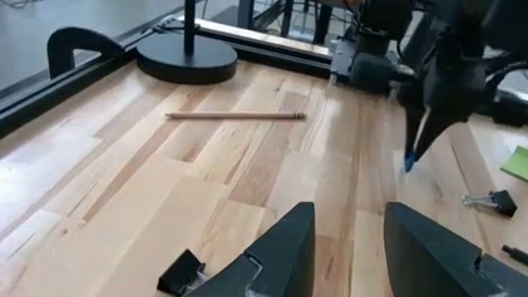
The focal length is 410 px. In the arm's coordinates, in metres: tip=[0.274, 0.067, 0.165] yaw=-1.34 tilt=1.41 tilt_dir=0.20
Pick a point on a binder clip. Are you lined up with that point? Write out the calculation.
Binder clip: pixel (182, 278)
Spot straight below the gripper: below the picture
Gap right in the picture ≈ -0.083 m
Gap up in the picture ≈ 0.129 m
Picture right, in the arm's axes = (cos(yaw), sin(yaw)) = (cos(-1.34), sin(-1.34)) = (0.229, -0.973)
Picture up, in the arm's axes = (-sin(yaw), cos(yaw)) = (0.973, 0.229)
Move = gap right * picture right + gap up * picture up = -0.083 * (0.229, -0.973) + 0.129 * (0.973, 0.229) = (0.107, 0.110) m
Target = tip + move = (0.274, 0.067) + (0.107, 0.110) = (0.381, 0.177) m
Distance to move = sqrt(0.107^2 + 0.110^2) = 0.153 m
Lined up (within 0.02 m)? 0.153 >= 0.02, so no
